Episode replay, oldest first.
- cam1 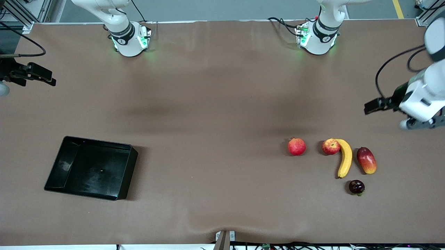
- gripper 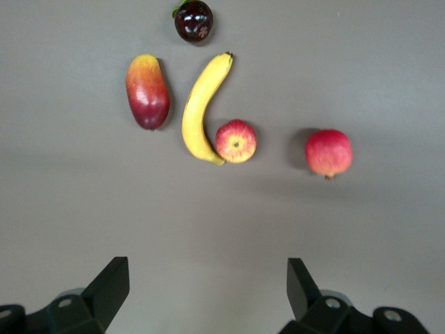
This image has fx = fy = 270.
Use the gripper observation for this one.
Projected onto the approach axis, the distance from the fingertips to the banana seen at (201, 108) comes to 29.9 centimeters.
